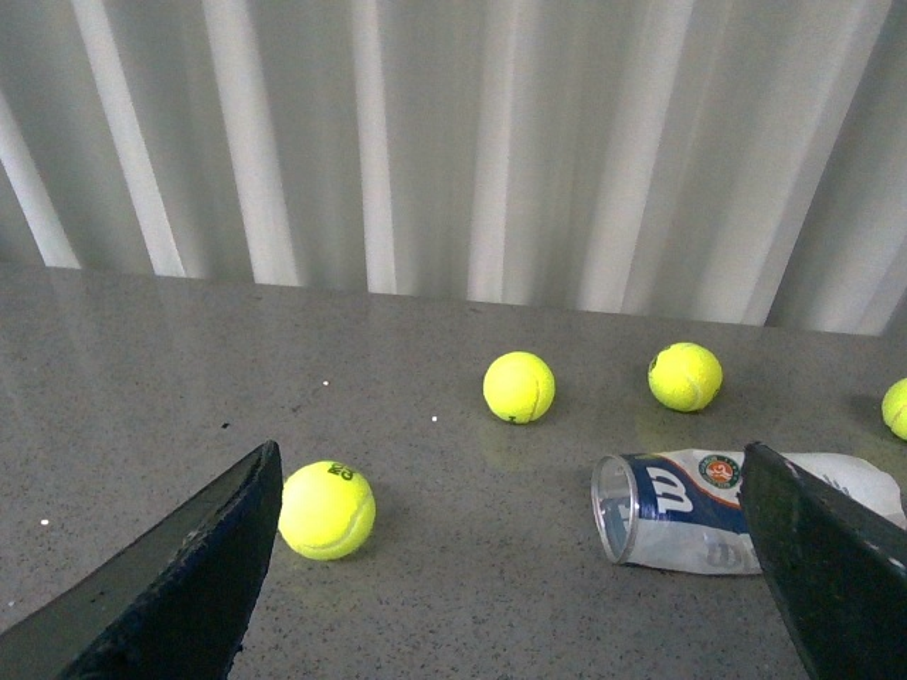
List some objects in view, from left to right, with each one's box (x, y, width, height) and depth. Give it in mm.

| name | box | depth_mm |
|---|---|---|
| yellow tennis ball | [278, 460, 98, 101] | 372 |
| yellow tennis ball | [483, 351, 73, 73] | 513 |
| clear plastic tube | [591, 449, 316, 126] | 374 |
| yellow tennis ball | [648, 343, 75, 69] | 542 |
| yellow tennis ball | [881, 378, 26, 61] | 541 |

